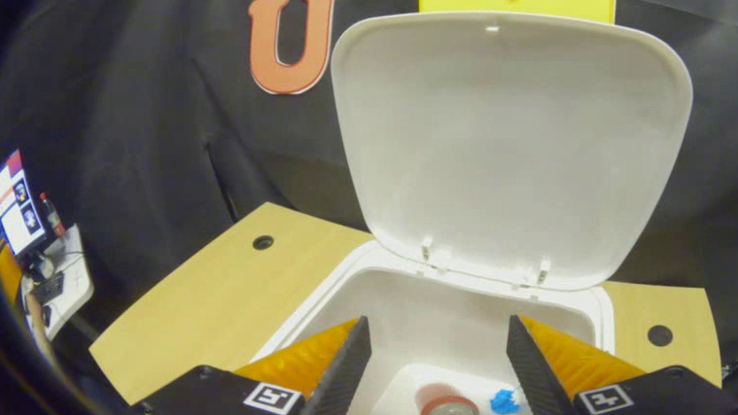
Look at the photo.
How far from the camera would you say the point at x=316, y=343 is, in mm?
About 126 millimetres.
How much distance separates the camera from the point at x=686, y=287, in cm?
34.7 centimetres from the camera.
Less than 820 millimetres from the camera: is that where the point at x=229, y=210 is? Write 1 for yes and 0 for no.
0
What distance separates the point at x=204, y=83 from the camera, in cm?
The point at x=204, y=83 sits about 82.5 centimetres away.
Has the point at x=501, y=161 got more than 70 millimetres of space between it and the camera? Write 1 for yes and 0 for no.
1
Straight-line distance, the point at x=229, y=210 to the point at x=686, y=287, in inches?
~53.6 inches
